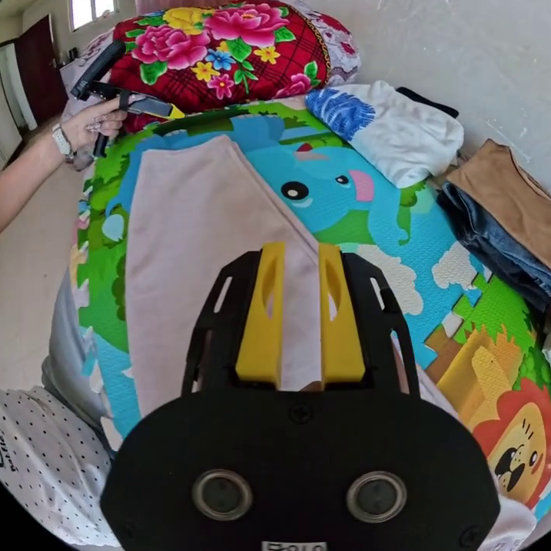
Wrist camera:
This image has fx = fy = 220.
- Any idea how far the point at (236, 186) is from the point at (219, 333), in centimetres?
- approx. 29.2 cm
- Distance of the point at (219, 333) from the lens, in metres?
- approx. 0.075 m
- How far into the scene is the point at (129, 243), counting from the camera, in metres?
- approx. 0.270 m
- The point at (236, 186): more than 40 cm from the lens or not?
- no
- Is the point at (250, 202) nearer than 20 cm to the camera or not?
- no
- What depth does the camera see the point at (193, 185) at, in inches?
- approx. 12.6 in
